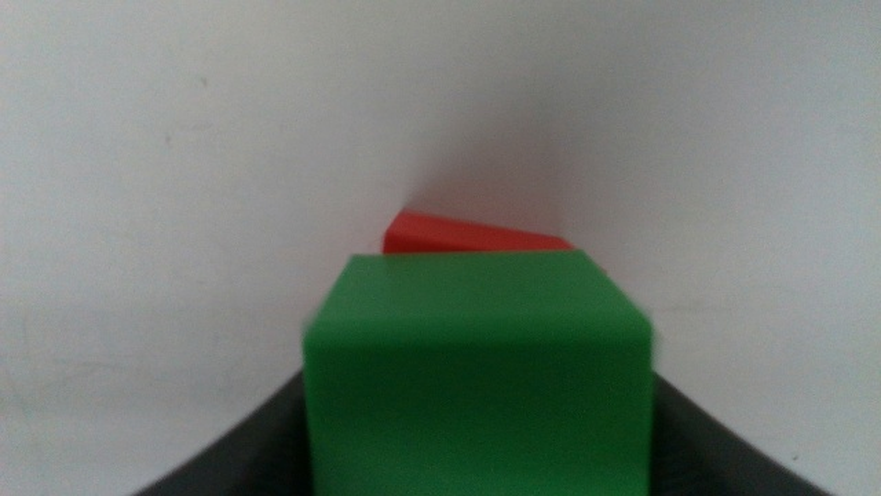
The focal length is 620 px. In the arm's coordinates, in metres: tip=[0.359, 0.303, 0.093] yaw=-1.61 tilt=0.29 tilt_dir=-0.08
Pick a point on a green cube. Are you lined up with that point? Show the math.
Green cube: pixel (474, 372)
Where the gripper would land: (469, 419)
Error right in the picture ≈ -0.001 m
Error up in the picture ≈ 0.018 m
Picture right, in the arm's axes = (cos(yaw), sin(yaw)) = (cos(-1.61), sin(-1.61)) = (-0.039, -0.999)
Picture up, in the arm's axes = (-sin(yaw), cos(yaw)) = (0.999, -0.039)
Move = error right · picture right + error up · picture up = -0.001 · (-0.039, -0.999) + 0.018 · (0.999, -0.039) = (0.018, 0.000) m
Goal = tip + move = (0.359, 0.303) + (0.018, 0.000) = (0.377, 0.303) m
Distance to move = √(0.018² + 0.000²) = 0.018 m
Lined up (within 0.02 m)? 0.018 < 0.02, so yes
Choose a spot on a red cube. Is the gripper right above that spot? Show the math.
Red cube: pixel (468, 236)
Where the gripper would land: (469, 419)
Error right in the picture ≈ 0.003 m
Error up in the picture ≈ 0.033 m
Picture right, in the arm's axes = (cos(yaw), sin(yaw)) = (cos(-1.61), sin(-1.61)) = (-0.039, -0.999)
Picture up, in the arm's axes = (-sin(yaw), cos(yaw)) = (0.999, -0.039)
Move = error right · picture right + error up · picture up = 0.003 · (-0.039, -0.999) + 0.033 · (0.999, -0.039) = (0.033, -0.004) m
Goal = tip + move = (0.359, 0.303) + (0.033, -0.004) = (0.392, 0.299) m
Distance to move = √(0.033² + (-0.004)²) = 0.033 m
Lined up (within 0.02 m)? 0.033 ≥ 0.02, so no
